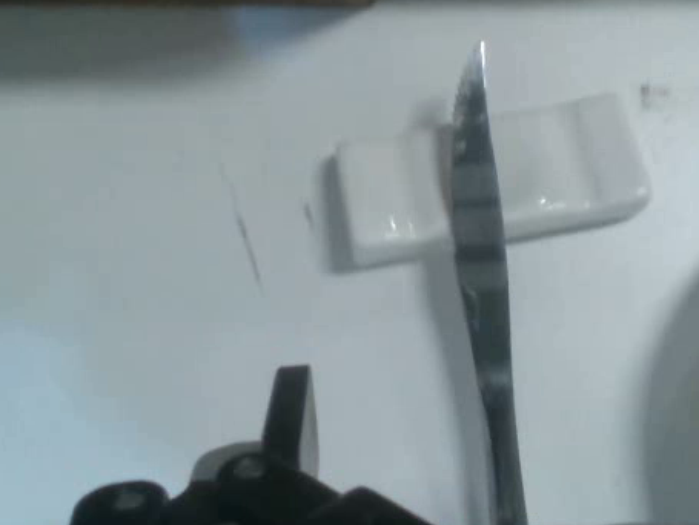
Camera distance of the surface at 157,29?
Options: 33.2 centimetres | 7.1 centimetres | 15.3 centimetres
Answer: 33.2 centimetres
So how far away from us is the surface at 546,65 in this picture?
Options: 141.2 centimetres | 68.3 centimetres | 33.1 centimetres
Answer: 33.1 centimetres
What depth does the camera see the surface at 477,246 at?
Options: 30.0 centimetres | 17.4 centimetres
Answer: 30.0 centimetres
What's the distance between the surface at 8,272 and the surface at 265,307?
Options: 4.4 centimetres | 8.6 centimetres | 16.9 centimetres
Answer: 8.6 centimetres
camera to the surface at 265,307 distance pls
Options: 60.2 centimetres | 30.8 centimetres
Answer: 30.8 centimetres
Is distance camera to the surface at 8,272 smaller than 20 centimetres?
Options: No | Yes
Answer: No
